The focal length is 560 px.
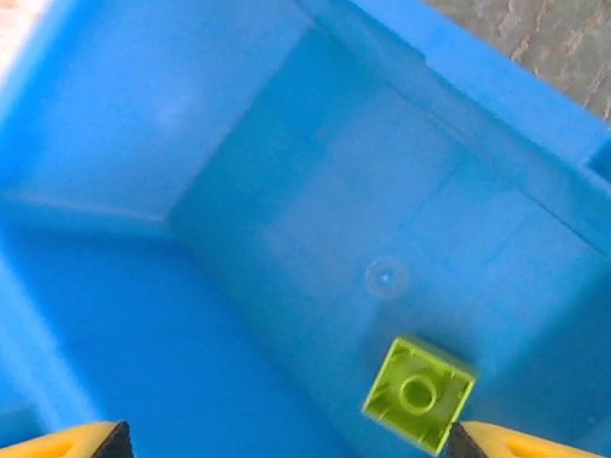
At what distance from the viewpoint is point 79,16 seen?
18.8cm

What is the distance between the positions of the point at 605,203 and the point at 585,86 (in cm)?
11.9

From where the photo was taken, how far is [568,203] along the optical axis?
0.535ft

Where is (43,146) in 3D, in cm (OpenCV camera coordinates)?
(-10.1, -3.2, 21.3)

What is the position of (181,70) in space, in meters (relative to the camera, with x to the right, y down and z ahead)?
(-0.052, -0.066, 0.233)

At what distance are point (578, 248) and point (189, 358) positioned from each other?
0.15 meters

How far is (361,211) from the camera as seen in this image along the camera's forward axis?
0.25 m

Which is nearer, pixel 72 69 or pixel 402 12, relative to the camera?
pixel 402 12

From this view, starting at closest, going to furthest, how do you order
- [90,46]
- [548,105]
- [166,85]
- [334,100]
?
[548,105]
[90,46]
[166,85]
[334,100]

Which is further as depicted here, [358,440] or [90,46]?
[358,440]

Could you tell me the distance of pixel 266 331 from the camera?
0.26 m

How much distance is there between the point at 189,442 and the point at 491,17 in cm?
20.0

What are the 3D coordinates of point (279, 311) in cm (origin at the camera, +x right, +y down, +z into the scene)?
(-1.2, 3.8, 26.0)

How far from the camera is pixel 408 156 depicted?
239 millimetres

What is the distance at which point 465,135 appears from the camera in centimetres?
21.3

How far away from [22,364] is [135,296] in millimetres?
53

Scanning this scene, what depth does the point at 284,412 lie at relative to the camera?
0.742ft

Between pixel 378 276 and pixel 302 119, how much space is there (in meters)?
0.08

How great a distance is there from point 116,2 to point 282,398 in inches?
6.54

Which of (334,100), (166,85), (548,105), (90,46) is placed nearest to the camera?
(548,105)

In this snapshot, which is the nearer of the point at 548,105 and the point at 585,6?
the point at 548,105

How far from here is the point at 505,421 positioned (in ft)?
0.70

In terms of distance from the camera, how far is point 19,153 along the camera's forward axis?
20.7 centimetres
